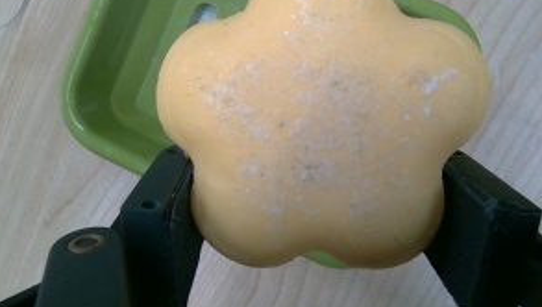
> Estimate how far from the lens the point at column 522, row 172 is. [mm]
About 159 mm
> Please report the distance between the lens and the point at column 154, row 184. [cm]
About 7.4 cm
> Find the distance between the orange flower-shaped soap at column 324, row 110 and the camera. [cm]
About 6.5 cm
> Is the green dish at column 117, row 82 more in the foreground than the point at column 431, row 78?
No
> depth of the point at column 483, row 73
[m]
About 0.066 m
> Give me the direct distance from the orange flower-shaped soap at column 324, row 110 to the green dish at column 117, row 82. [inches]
About 4.5 in
